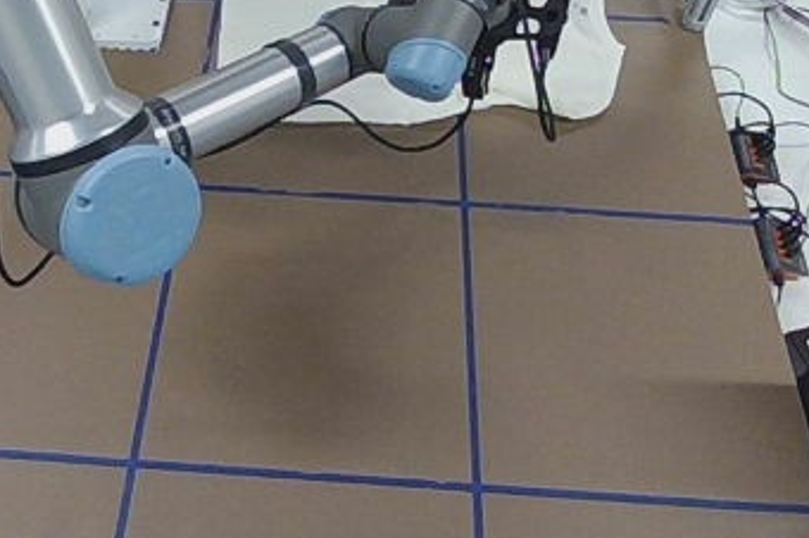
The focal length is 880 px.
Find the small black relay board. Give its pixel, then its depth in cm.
(755, 151), 138.1 cm
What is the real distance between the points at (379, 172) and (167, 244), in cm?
60.7
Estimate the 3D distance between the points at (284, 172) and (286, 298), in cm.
21.0
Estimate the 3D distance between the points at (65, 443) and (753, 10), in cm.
142.0
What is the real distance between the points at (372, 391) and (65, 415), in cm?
37.2
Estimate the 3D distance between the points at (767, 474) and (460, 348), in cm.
37.6
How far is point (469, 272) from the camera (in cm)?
117.8
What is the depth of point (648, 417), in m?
1.060
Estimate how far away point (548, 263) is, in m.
1.187
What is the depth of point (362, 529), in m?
0.981
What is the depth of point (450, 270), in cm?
118.3
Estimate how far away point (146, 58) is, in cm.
140.0
